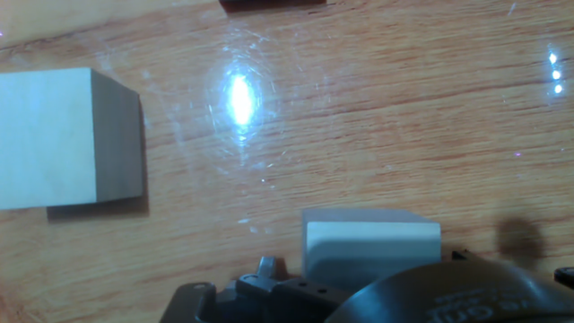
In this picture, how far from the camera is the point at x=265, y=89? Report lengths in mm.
242 millimetres or so.
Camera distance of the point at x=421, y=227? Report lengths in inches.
Approximately 6.9 inches.
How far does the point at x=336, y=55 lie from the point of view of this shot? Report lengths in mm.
Its depth is about 244 millimetres.
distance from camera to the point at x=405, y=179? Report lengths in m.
I'd estimate 0.243 metres.
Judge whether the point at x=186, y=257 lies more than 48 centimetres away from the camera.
No.
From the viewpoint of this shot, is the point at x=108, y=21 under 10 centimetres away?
No.
